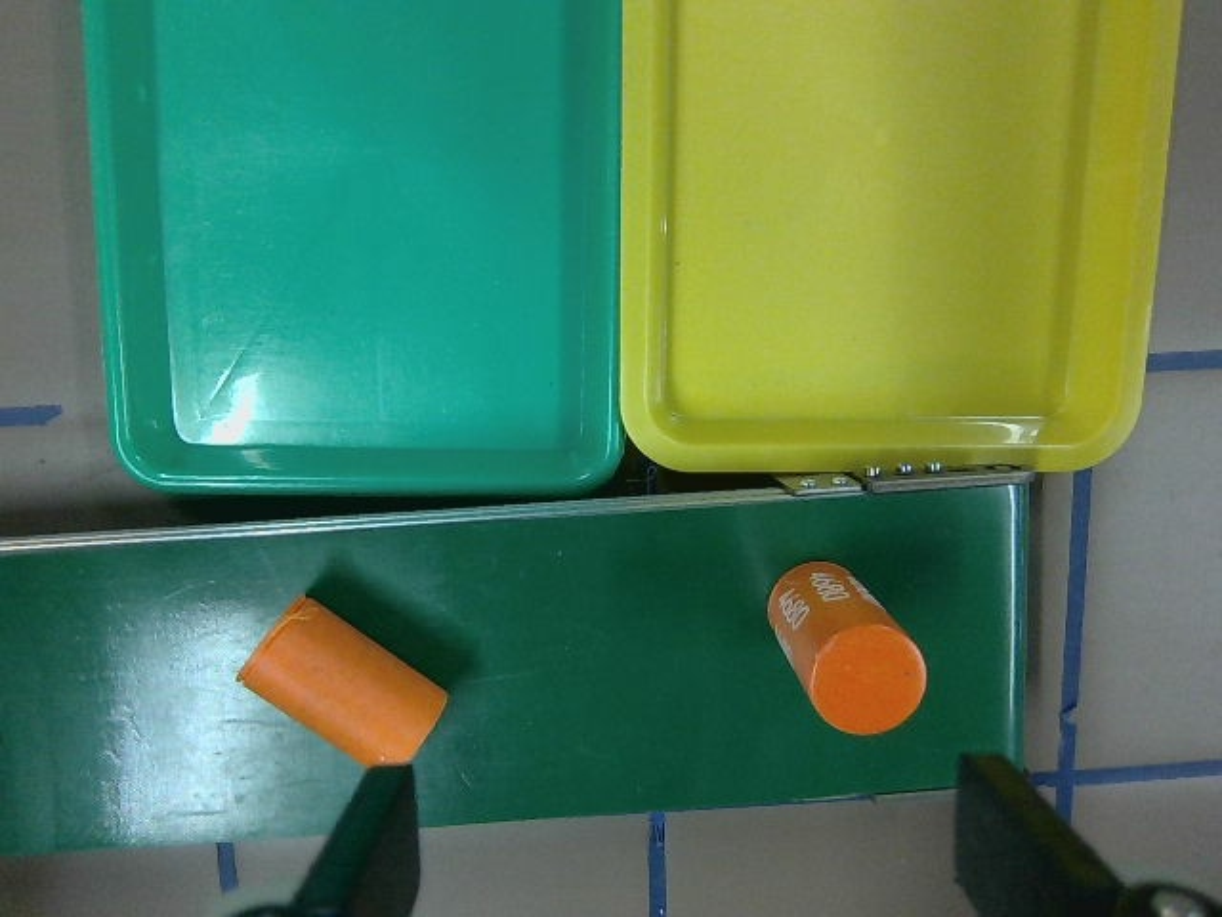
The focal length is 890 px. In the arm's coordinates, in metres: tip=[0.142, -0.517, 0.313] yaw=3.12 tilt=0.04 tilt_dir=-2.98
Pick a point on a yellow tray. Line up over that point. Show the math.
Yellow tray: at (892, 201)
Going straight down, the gripper lands at: (623, 529)
Error right in the picture: about 0.144 m
Error up in the picture: about 0.154 m
Picture right, in the arm's axes = (cos(yaw), sin(yaw)) = (cos(3.12), sin(3.12)) = (-1.000, 0.022)
Picture up, in the arm's axes = (-sin(yaw), cos(yaw)) = (-0.022, -1.000)
Move = error right * picture right + error up * picture up = 0.144 * (-1.000, 0.022) + 0.154 * (-0.022, -1.000) = (-0.147, -0.151) m
Target = tip + move = (0.142, -0.517) + (-0.147, -0.151) = (-0.005, -0.668) m
Distance to move = sqrt((-0.147)^2 + (-0.151)^2) = 0.211 m
Lined up before the move (within 0.02 m)? 0.211 >= 0.02, so no
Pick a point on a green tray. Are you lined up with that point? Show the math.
Green tray: at (358, 201)
Going straight down, the gripper lands at: (623, 529)
Error right in the picture: about -0.127 m
Error up in the picture: about 0.158 m
Picture right, in the arm's axes = (cos(yaw), sin(yaw)) = (cos(3.12), sin(3.12)) = (-1.000, 0.022)
Picture up, in the arm's axes = (-sin(yaw), cos(yaw)) = (-0.022, -1.000)
Move = error right * picture right + error up * picture up = -0.127 * (-1.000, 0.022) + 0.158 * (-0.022, -1.000) = (0.124, -0.161) m
Target = tip + move = (0.142, -0.517) + (0.124, -0.161) = (0.266, -0.678) m
Distance to move = sqrt(0.124^2 + (-0.161)^2) = 0.203 m
Lined up (within 0.02 m)? 0.203 >= 0.02, so no
